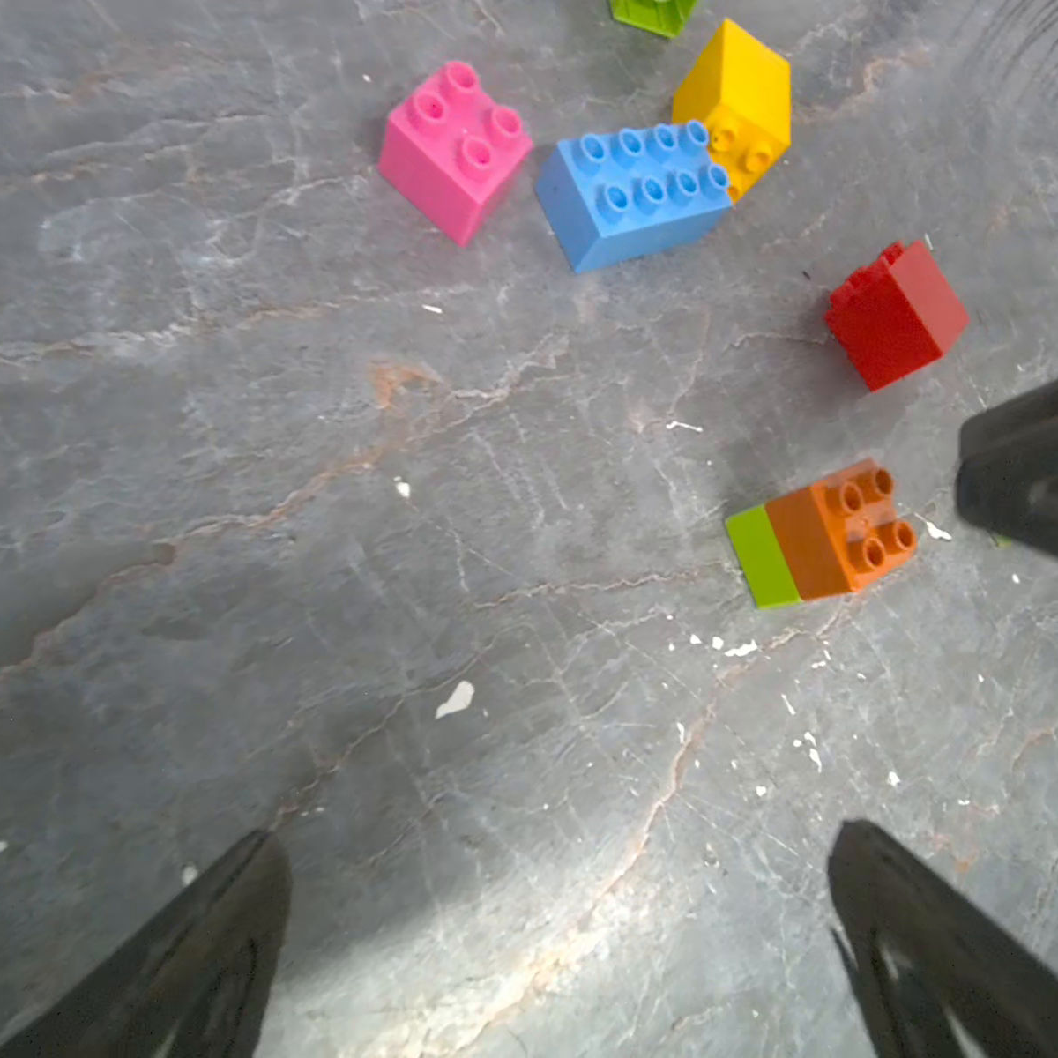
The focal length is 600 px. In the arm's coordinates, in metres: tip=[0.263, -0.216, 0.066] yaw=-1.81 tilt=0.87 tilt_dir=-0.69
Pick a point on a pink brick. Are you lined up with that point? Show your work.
Pink brick: pixel (457, 145)
Spot straight below the gripper: (442, 815)
Offset right in the image ≈ -0.013 m, after correcting for the viewing angle (in raw pixels, the point is right of the landing spot)
Offset up in the image ≈ 0.167 m
Image right, in the arm's axes = (cos(yaw), sin(yaw)) = (cos(-1.81), sin(-1.81)) = (-0.237, -0.972)
Image up, in the arm's axes = (-sin(yaw), cos(yaw)) = (0.972, -0.237)
Move = offset right × image right + offset up × image up = -0.013 × (-0.237, -0.972) + 0.167 × (0.972, -0.237) = (0.165, -0.027) m
New position = tip + move = (0.263, -0.216) + (0.165, -0.027) = (0.428, -0.243) m
Distance to move = √(0.165² + (-0.027)²) = 0.167 m
Lined up (within 0.02 m)? 0.167 ≥ 0.02, so no
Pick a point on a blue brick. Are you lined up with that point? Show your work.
Blue brick: pixel (633, 192)
Spot straight below the gripper: (442, 815)
Offset right in the image ≈ 0.047 m
Offset up in the image ≈ 0.176 m
Image right, in the arm's axes = (cos(yaw), sin(yaw)) = (cos(-1.81), sin(-1.81)) = (-0.237, -0.972)
Image up, in the arm's axes = (-sin(yaw), cos(yaw)) = (0.972, -0.237)
Move = offset right × image right + offset up × image up = 0.047 × (-0.237, -0.972) + 0.176 × (0.972, -0.237) = (0.160, -0.087) m
New position = tip + move = (0.263, -0.216) + (0.160, -0.087) = (0.423, -0.303) m
Distance to move = √(0.160² + (-0.087)²) = 0.182 m
Lined up (within 0.02 m)? 0.182 ≥ 0.02, so no
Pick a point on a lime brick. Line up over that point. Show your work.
Lime brick: pixel (750, 526)
Spot straight below the gripper: (442, 815)
Offset right in the image ≈ 0.095 m
Offset up in the image ≈ 0.079 m
Image right, in the arm's axes = (cos(yaw), sin(yaw)) = (cos(-1.81), sin(-1.81)) = (-0.237, -0.972)
Image up, in the arm's axes = (-sin(yaw), cos(yaw)) = (0.972, -0.237)
Move = offset right × image right + offset up × image up = 0.095 × (-0.237, -0.972) + 0.079 × (0.972, -0.237) = (0.054, -0.111) m
New position = tip + move = (0.263, -0.216) + (0.054, -0.111) = (0.317, -0.327) m
Distance to move = √(0.054² + (-0.111)²) = 0.123 m
Lined up already (within 0.02 m)? 0.123 ≥ 0.02, so no
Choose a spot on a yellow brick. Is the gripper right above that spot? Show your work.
Yellow brick: pixel (733, 93)
Spot straight below the gripper: (442, 815)
Offset right in the image ≈ 0.080 m
Offset up in the image ≈ 0.219 m
Image right, in the arm's axes = (cos(yaw), sin(yaw)) = (cos(-1.81), sin(-1.81)) = (-0.237, -0.972)
Image up, in the arm's axes = (-sin(yaw), cos(yaw)) = (0.972, -0.237)
Move = offset right × image right + offset up × image up = 0.080 × (-0.237, -0.972) + 0.219 × (0.972, -0.237) = (0.194, -0.130) m
New position = tip + move = (0.263, -0.216) + (0.194, -0.130) = (0.457, -0.346) m
Distance to move = √(0.194² + (-0.130)²) = 0.234 m
Lined up (within 0.02 m)? 0.234 ≥ 0.02, so no
